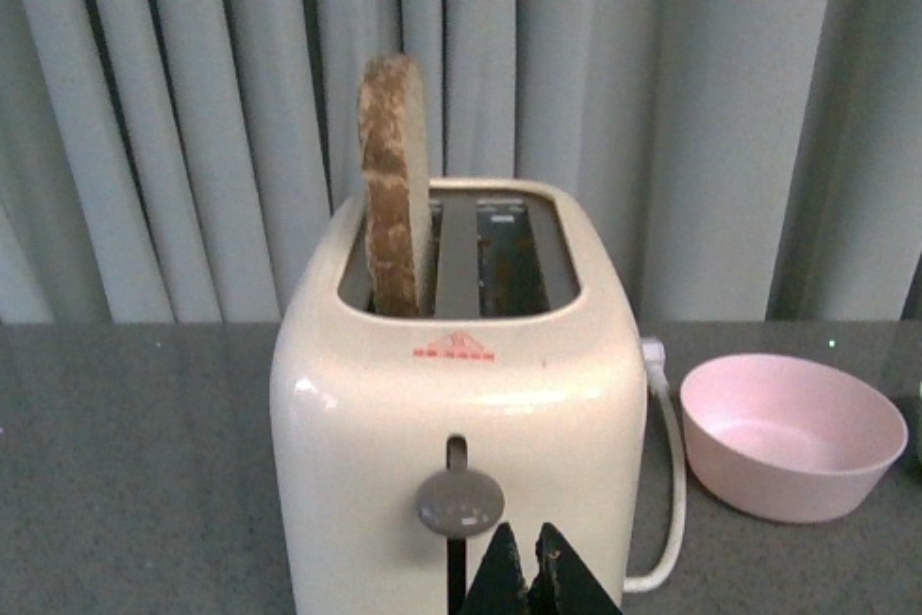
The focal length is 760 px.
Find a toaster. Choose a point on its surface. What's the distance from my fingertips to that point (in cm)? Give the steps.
Where the fingertips would meet: pixel (518, 514), depth ≈ 10.2 cm
Toaster: pixel (508, 398), depth ≈ 21.9 cm
Forward = object depth − fingertip depth = 21.9 − 10.2 = 11.7 cm
Right of the fingertips ≈ 0.9 cm
Down from the fingertips ≈ -1.2 cm
Distance = √(forward² + right² + down²) = √(11.7² + 0.9² + (-1.2)²) = 11.8 cm
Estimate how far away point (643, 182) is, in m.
0.583
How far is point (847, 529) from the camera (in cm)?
39.5
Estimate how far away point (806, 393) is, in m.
0.457
